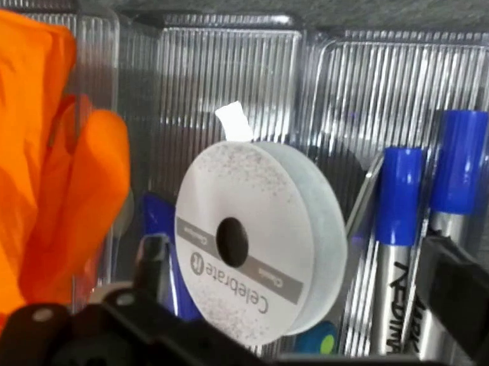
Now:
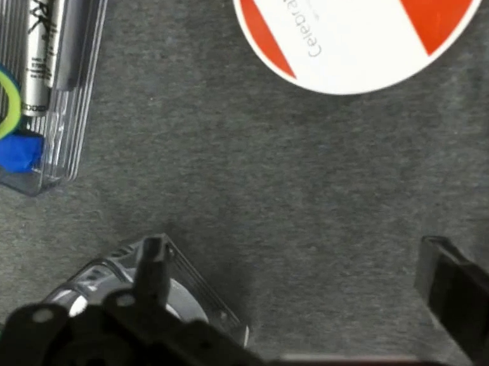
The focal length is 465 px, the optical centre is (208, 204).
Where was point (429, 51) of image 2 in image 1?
out of view
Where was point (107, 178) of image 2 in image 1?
out of view
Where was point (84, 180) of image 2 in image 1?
out of view
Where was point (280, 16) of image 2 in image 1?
out of view
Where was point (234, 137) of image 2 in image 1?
out of view
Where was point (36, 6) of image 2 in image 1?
hidden
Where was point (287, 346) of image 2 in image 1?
out of view
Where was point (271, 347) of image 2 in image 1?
out of view
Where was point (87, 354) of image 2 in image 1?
on the gripper
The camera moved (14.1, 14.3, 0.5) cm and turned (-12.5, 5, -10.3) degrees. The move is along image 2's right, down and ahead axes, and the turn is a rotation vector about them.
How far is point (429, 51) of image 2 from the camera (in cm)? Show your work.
In image 1: out of view, so can't triangulate
Depth by eye ~ 19.1 cm
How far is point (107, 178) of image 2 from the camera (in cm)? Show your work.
In image 1: out of view, so can't triangulate
Depth by eye ~ 29.2 cm
